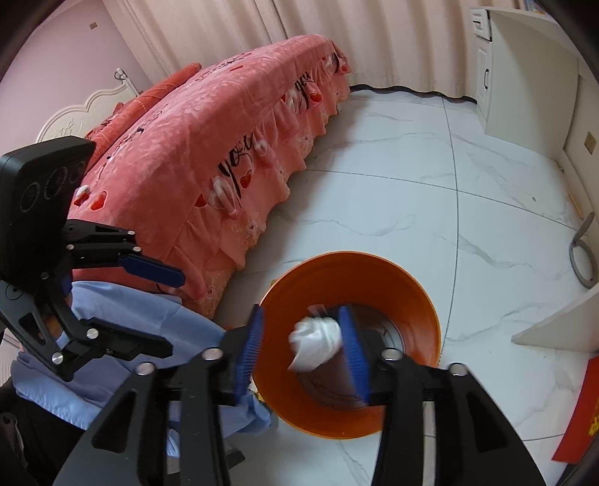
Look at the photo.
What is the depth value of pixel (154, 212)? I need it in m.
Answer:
0.390 metres
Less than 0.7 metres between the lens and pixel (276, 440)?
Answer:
yes
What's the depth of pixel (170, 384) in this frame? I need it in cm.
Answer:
6.3 centimetres
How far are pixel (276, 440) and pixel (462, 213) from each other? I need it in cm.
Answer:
89.9 centimetres
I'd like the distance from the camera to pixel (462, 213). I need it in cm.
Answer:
63.7 centimetres
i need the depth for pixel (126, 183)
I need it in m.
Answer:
0.341 metres
